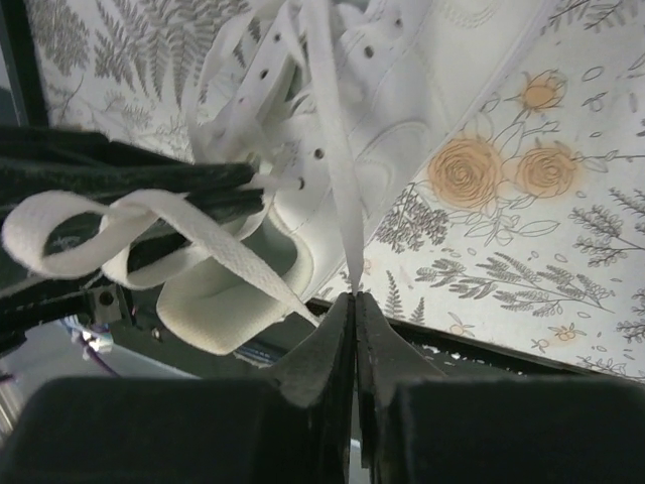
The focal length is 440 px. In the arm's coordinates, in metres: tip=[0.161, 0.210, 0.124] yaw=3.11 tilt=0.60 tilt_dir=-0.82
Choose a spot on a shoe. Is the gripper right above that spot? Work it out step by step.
Shoe: pixel (343, 113)
Spot straight below the gripper: (449, 192)
Gap right in the image ≈ -0.021 m
Gap up in the image ≈ 0.055 m
Image right, in the arm's axes = (cos(yaw), sin(yaw)) = (cos(3.11), sin(3.11)) = (-1.000, 0.032)
Image up, in the arm's axes = (-sin(yaw), cos(yaw)) = (-0.032, -1.000)
Move = gap right * image right + gap up * image up = -0.021 * (-1.000, 0.032) + 0.055 * (-0.032, -1.000) = (0.019, -0.056) m
Target = tip + move = (0.161, 0.210) + (0.019, -0.056) = (0.180, 0.154) m
Distance to move = sqrt(0.019^2 + (-0.056)^2) = 0.059 m
Lined up (within 0.02 m)? 0.059 >= 0.02, so no
